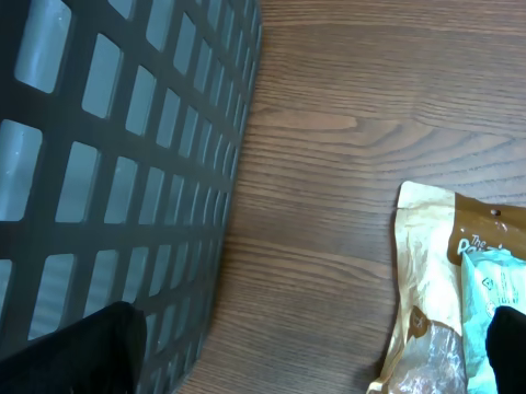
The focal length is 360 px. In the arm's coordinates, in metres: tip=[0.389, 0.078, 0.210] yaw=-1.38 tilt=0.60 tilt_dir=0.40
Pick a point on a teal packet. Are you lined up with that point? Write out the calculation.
Teal packet: pixel (506, 280)
Where the gripper would land if lowered vertically: (343, 268)
Error right in the image ≈ 0.117 m
Error up in the image ≈ -0.003 m
Image right, in the arm's axes = (cos(yaw), sin(yaw)) = (cos(-1.38), sin(-1.38)) = (0.190, -0.982)
Image up, in the arm's axes = (-sin(yaw), cos(yaw)) = (0.982, 0.190)
Move = error right × image right + error up × image up = 0.117 × (0.190, -0.982) + (-0.003) × (0.982, 0.190) = (0.019, -0.115) m
Target = tip + move = (0.389, 0.078) + (0.019, -0.115) = (0.408, -0.037) m
Distance to move = √(0.019² + (-0.115)²) = 0.117 m
Lined up (within 0.02 m)? 0.117 ≥ 0.02, so no
